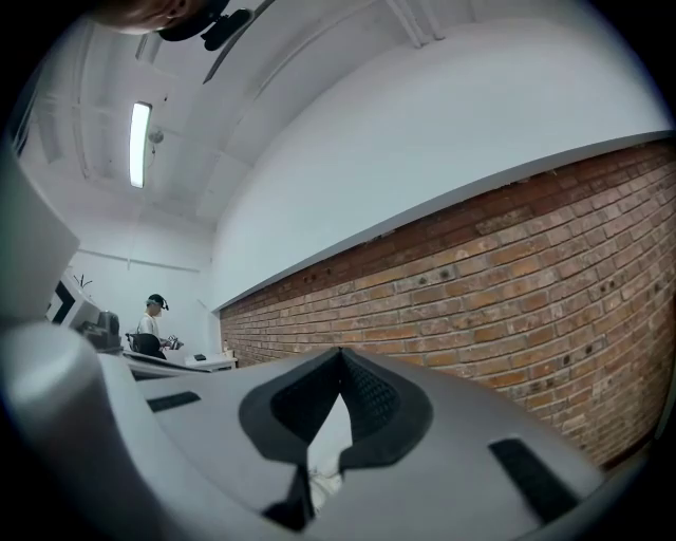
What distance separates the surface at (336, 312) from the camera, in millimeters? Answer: approximately 800 mm
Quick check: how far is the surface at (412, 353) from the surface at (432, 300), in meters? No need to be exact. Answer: approximately 0.22 m
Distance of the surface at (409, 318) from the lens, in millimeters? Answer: approximately 579 mm
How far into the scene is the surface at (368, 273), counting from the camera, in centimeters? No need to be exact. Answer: approximately 72 cm
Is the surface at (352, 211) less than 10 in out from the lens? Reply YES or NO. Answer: NO
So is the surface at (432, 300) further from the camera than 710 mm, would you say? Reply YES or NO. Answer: NO
